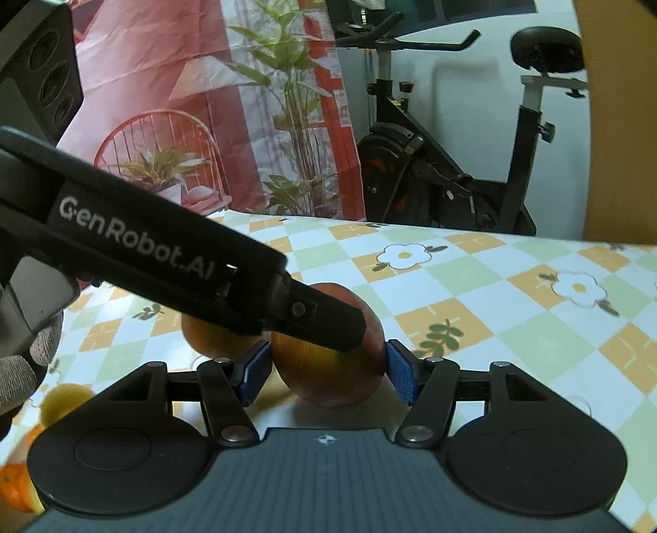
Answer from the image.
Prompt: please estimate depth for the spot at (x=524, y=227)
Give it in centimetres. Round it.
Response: approximately 77 centimetres

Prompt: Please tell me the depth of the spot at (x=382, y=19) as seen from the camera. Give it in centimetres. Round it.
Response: approximately 109 centimetres

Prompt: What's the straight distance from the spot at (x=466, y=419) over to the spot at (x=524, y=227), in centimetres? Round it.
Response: approximately 86 centimetres

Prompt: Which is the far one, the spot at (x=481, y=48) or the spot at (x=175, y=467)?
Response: the spot at (x=481, y=48)

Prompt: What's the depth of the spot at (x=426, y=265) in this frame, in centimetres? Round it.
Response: approximately 28 centimetres

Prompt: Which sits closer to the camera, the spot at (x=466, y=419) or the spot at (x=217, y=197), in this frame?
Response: the spot at (x=466, y=419)

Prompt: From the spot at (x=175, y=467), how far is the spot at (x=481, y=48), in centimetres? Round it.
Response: approximately 122 centimetres

